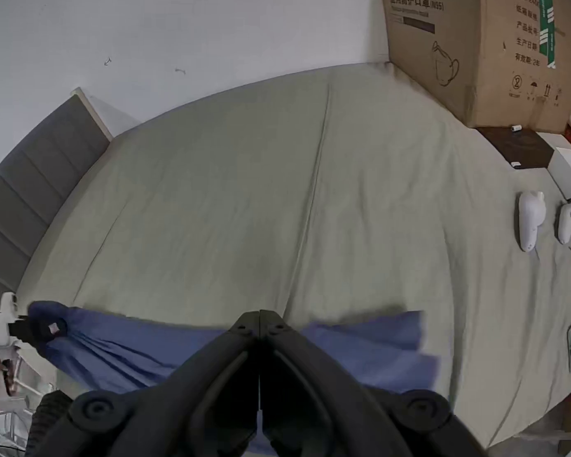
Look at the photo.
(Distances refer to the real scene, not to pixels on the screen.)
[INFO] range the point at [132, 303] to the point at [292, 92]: 75.7 centimeters.
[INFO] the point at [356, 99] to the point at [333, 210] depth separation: 21.8 centimeters.
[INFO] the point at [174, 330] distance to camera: 28.9 centimeters.
